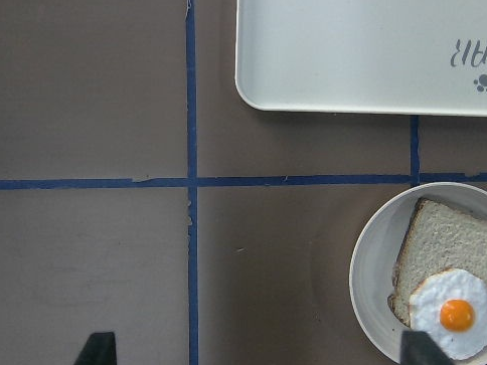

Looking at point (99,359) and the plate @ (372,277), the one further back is the plate @ (372,277).
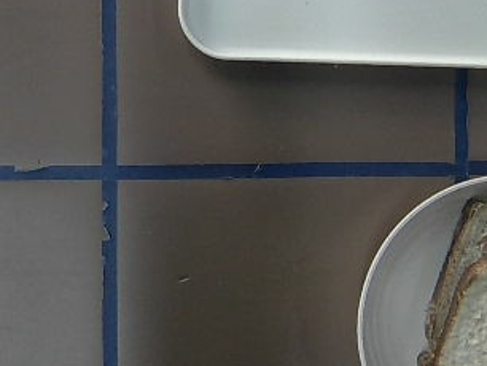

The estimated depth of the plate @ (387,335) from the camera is 51.7 cm.
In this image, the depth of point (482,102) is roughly 52.7 cm.
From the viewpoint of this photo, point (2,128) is 48.0 cm away.
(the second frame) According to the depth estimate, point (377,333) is 51.2 cm from the camera.
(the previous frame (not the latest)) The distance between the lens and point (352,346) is 51.3 cm.
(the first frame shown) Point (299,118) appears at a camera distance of 50.3 cm.
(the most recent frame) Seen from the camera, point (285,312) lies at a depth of 51.4 cm.
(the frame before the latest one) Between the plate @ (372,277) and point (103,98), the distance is 34.3 cm.
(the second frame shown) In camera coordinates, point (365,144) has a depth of 51.7 cm.
